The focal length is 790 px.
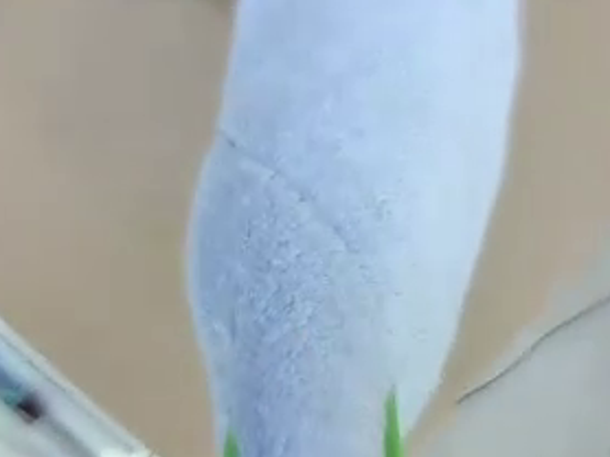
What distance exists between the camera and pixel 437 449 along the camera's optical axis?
158.5 cm

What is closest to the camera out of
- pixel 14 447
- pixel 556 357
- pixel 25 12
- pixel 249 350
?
pixel 249 350

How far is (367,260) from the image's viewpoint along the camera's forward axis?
0.146m

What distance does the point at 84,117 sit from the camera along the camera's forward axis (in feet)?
1.862

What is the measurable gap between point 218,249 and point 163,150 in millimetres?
441

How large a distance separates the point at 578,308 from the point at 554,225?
3.442 feet

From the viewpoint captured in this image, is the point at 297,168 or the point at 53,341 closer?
the point at 297,168

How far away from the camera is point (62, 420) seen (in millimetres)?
733

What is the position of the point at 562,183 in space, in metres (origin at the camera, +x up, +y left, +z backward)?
(0.034, -0.201, -0.599)

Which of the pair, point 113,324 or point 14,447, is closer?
point 113,324

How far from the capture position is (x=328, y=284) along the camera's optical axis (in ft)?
0.463

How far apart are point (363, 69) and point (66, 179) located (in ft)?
1.488

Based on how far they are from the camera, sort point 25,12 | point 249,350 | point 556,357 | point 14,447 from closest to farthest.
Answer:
point 249,350
point 25,12
point 14,447
point 556,357

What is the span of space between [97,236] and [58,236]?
3.0 centimetres

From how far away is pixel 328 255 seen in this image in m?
0.144

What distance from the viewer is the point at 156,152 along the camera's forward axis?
22.62 inches

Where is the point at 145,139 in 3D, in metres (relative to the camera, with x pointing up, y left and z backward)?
(0.064, 0.116, -0.573)

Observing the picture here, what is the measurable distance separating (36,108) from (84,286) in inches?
5.41

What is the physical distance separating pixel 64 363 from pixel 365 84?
0.492 meters

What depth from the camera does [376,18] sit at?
16.4 cm

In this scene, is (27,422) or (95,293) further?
(27,422)

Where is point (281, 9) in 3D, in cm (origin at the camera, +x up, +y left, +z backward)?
(4.7, 0.5, -16.7)

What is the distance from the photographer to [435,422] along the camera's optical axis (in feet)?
2.042
